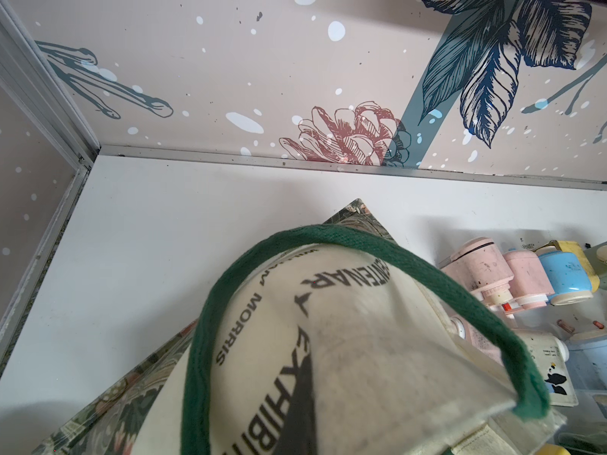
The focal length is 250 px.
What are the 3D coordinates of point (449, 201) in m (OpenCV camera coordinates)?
(0.294, -0.049, 0.497)

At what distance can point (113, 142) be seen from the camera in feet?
1.54

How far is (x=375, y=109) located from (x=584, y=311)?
0.49m

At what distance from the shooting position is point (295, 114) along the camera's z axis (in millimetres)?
440

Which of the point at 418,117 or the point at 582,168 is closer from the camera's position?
the point at 418,117

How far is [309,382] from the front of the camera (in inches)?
2.91

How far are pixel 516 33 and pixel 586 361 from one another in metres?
0.43

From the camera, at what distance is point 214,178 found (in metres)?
0.45

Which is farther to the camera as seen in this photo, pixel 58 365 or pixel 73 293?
pixel 73 293

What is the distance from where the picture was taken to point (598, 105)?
44.3 centimetres

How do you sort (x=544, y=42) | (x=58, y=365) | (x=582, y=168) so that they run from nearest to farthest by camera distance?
(x=58, y=365) < (x=544, y=42) < (x=582, y=168)

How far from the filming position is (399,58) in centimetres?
37.0

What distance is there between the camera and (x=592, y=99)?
1.422ft

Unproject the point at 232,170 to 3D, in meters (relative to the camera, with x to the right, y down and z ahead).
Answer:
(-0.125, -0.095, 0.459)

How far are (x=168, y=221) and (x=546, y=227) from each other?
71.4 centimetres

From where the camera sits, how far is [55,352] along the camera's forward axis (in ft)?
1.01

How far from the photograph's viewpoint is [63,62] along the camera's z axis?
1.185 ft

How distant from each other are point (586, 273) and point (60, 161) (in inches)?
32.80

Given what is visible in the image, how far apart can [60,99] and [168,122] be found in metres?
0.14

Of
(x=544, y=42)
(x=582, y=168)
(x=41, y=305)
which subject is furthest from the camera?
(x=582, y=168)

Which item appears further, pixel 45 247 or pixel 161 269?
pixel 45 247

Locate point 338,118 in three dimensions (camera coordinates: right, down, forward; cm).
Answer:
(6.3, -18.3, 44.9)

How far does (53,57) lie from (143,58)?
11.4cm
